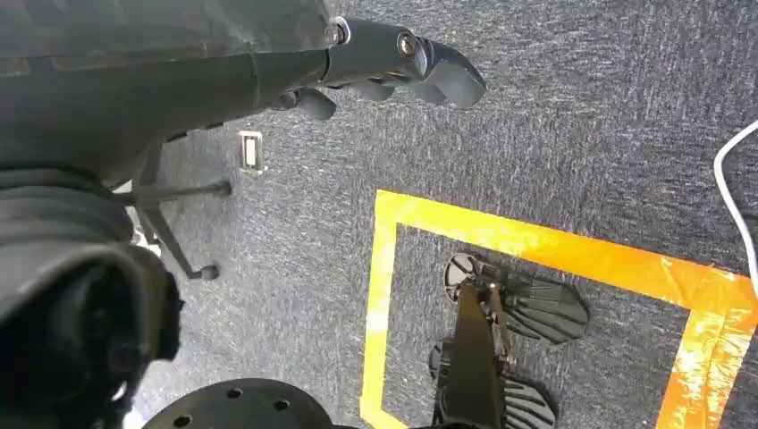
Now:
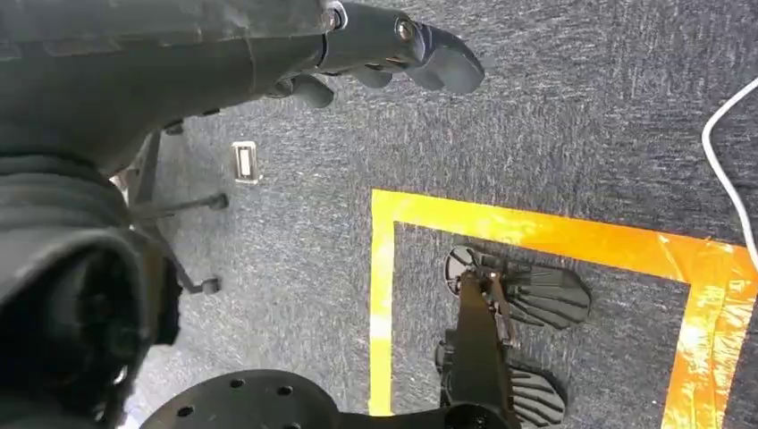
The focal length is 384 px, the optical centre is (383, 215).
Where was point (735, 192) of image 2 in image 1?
[743, 222]
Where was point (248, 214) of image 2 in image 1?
[250, 203]
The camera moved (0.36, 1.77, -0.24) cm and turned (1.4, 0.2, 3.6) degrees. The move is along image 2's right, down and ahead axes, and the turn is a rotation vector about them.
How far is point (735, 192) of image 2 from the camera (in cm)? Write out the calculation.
Match in image 1: (743, 222)
Lens distortion: small
Without the rotation = (743, 222) rotated by (-1.4, -0.2, -3.6) degrees = (741, 209)
Parallax in y = 209 - 192 = 17 px
Pixels from centre = 209 - 215 = -6 px
Depth = (focal length * move down - pixels from centre * move ahead) / parallax = (384 * 1.77 - (-6) * (-0.24)) / 17 = (679.68 - 1.44) / 17 = 678.24 / 17 = 39.9 cm
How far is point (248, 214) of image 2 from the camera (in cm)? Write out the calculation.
Match in image 1: (250, 203)
Lens distortion: small
Without the rotation = (250, 203) rotated by (-1.4, -0.2, -3.6) degrees = (248, 221)
Parallax in y = 221 - 214 = 7 px, too small to triangulate
Estimated depth ~ 84.4 cm
